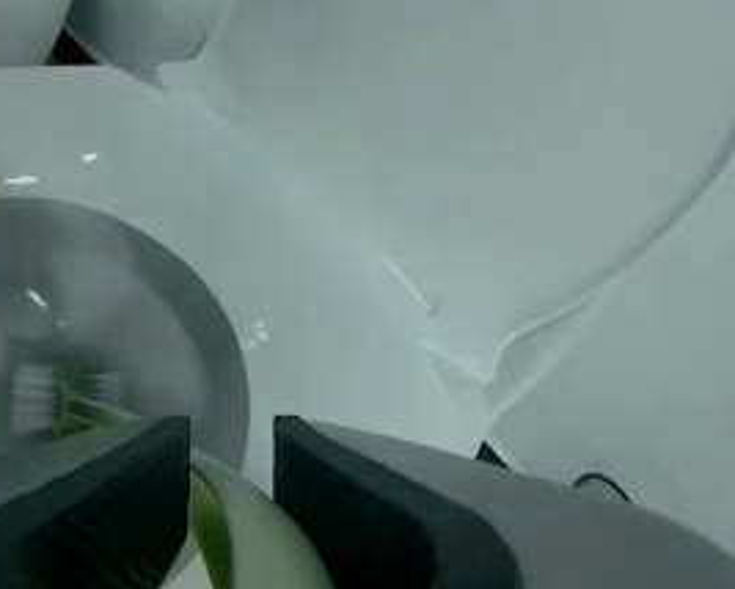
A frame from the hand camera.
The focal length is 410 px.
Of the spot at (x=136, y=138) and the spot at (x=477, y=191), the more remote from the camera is the spot at (x=477, y=191).
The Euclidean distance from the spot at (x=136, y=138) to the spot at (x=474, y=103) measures 213 mm.
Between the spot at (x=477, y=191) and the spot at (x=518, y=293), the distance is 69 mm.
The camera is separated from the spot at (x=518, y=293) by 274 mm.
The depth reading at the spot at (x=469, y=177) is 267 mm.
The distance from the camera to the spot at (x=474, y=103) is 253 mm.
